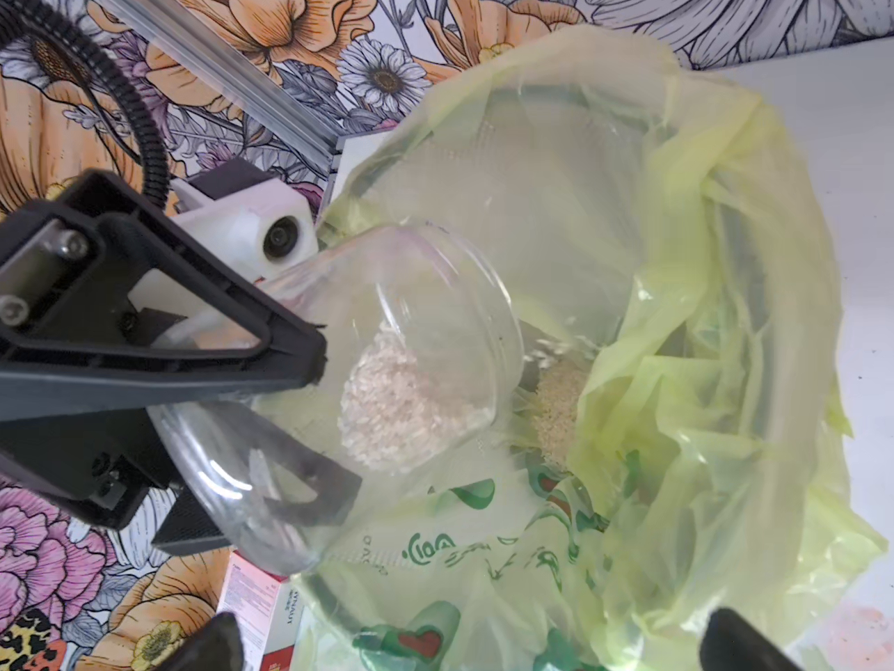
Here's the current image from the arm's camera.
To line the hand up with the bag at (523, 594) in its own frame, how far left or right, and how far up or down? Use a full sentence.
The in-plane displacement from the gripper axis to the bag at (523, 594) amounts to 1.7 cm to the right and 5.5 cm down.
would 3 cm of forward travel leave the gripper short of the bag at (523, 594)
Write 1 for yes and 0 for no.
1
